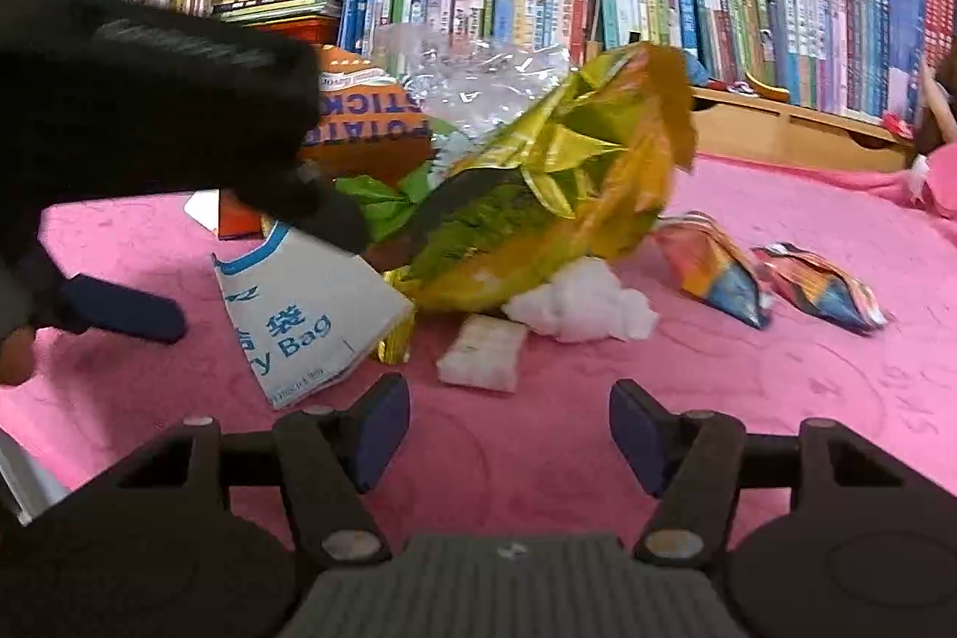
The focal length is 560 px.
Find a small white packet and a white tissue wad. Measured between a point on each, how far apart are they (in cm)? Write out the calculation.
Small white packet: at (484, 352), depth ≈ 19.2 cm
White tissue wad: at (581, 299), depth ≈ 20.8 cm
Gap across the image ≈ 4.0 cm
Depth gap = 20.8 − 19.2 = 1.6 cm
Distance = √(gap across the image² + depth gap²) = √(4.0² + 1.6²) = 4.3 cm
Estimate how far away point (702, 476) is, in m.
0.07
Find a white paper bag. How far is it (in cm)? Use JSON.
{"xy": [306, 314], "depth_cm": 20.2}
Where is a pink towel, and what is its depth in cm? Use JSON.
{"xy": [854, 410], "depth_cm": 18.4}
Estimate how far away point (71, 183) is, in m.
0.09
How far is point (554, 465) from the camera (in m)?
0.16
